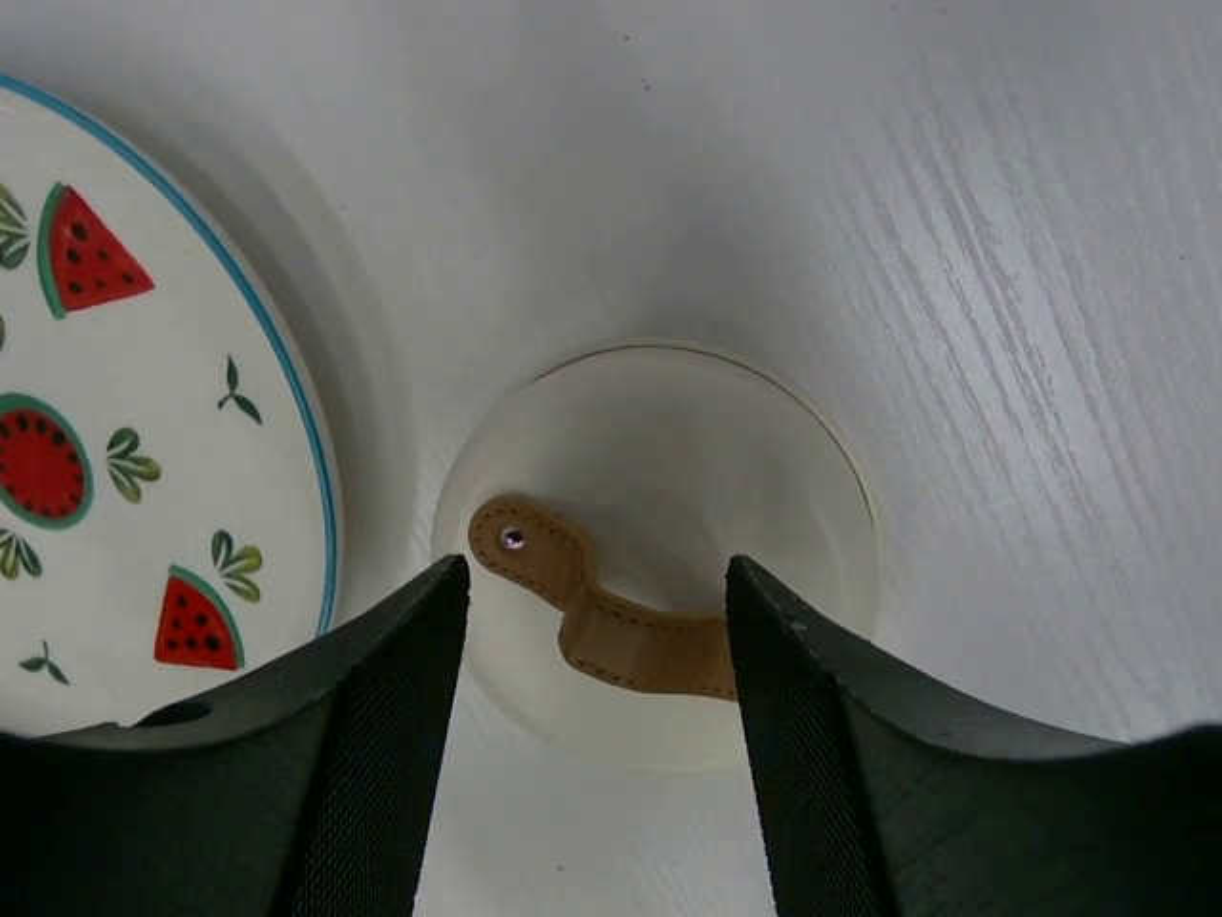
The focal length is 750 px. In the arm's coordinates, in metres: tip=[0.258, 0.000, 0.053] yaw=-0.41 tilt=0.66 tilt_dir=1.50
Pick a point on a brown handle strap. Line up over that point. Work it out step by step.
Brown handle strap: at (634, 648)
Spot straight below the gripper: (612, 538)
Gap right in the image ≈ 0.008 m
Gap up in the image ≈ -0.017 m
Image right, in the arm's axes = (cos(yaw), sin(yaw)) = (cos(-0.41), sin(-0.41)) = (0.917, -0.399)
Image up, in the arm's axes = (-sin(yaw), cos(yaw)) = (0.399, 0.917)
Move = gap right * image right + gap up * image up = 0.008 * (0.917, -0.399) + (-0.017) * (0.399, 0.917) = (0.001, -0.019) m
Target = tip + move = (0.258, 0.000) + (0.001, -0.019) = (0.259, -0.019) m
Distance to move = sqrt(0.001^2 + (-0.019)^2) = 0.019 m
Lined up already (within 0.02 m)? 0.019 < 0.02, so yes
